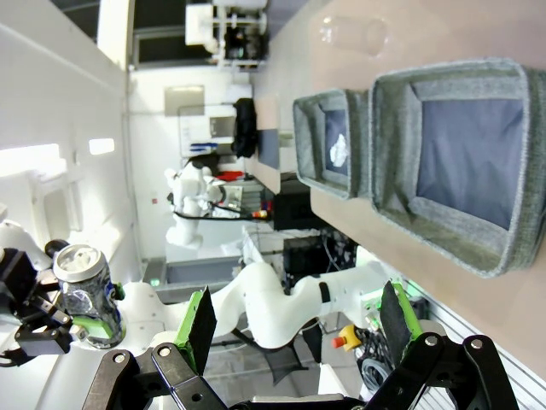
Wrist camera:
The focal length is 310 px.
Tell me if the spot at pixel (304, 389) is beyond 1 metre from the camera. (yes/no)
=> yes
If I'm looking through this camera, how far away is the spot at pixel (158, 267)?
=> Estimated at 5.7 metres.
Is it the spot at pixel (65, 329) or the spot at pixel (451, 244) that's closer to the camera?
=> Should be the spot at pixel (65, 329).
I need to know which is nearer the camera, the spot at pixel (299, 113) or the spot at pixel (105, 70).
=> Closer: the spot at pixel (299, 113)
